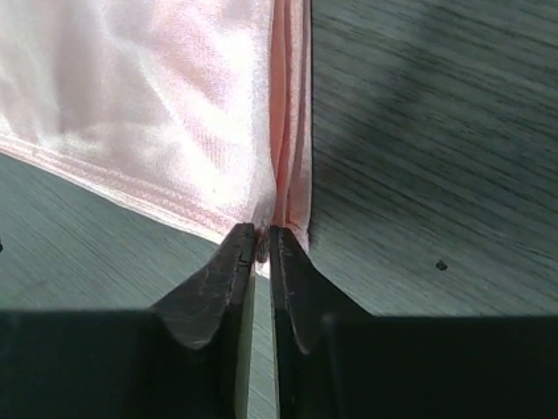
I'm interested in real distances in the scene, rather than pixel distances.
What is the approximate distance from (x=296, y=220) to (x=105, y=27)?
0.300ft

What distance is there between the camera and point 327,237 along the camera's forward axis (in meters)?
0.153

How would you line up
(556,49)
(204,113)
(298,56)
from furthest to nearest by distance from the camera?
(204,113) > (298,56) > (556,49)

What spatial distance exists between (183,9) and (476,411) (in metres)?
0.138

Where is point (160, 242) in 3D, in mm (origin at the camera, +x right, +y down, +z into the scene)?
(-47, 13, 206)

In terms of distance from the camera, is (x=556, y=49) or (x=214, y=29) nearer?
(x=556, y=49)

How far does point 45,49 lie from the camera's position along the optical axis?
19.2 cm

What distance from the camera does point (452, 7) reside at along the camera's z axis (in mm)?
105

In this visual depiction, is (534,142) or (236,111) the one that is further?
(236,111)

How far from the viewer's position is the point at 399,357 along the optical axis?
0.034 meters

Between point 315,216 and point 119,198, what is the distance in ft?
0.297

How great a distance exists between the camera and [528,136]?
108mm

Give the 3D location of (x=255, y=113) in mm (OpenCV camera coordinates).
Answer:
(-7, -27, 144)

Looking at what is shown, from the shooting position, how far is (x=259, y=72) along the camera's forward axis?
0.451 ft

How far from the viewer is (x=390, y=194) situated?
0.134 metres

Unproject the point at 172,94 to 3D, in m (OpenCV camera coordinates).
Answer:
(-0.034, -0.036, 0.162)

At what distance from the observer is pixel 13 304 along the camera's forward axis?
34.5 centimetres

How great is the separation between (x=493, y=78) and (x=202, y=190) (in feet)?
0.323

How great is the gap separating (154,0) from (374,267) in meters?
0.101

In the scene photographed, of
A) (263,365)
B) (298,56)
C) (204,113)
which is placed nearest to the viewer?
(298,56)

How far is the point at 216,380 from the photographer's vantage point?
72 millimetres

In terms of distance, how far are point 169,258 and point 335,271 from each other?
7.9 centimetres
